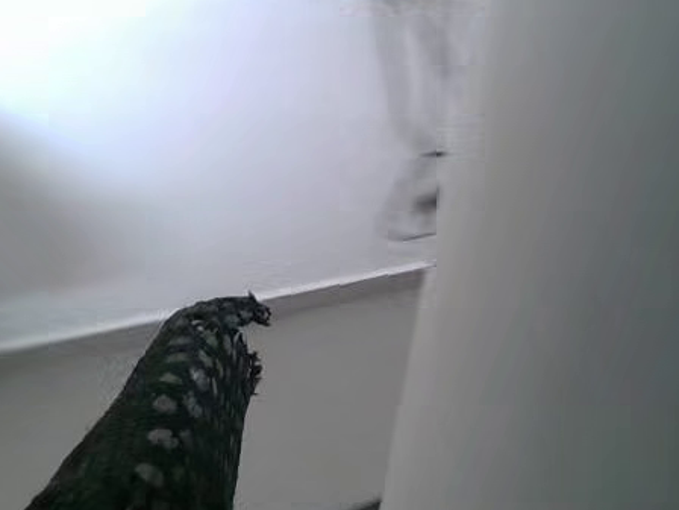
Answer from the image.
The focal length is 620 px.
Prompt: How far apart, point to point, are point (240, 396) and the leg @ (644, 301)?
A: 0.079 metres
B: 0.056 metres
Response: B: 0.056 metres

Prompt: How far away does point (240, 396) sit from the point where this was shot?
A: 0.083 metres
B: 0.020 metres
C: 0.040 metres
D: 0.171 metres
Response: A: 0.083 metres

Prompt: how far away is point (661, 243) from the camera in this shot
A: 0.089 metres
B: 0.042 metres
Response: B: 0.042 metres

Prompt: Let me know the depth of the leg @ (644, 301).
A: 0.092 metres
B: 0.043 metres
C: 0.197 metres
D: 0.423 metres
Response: B: 0.043 metres

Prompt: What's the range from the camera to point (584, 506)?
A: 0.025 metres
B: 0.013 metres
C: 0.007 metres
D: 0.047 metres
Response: D: 0.047 metres

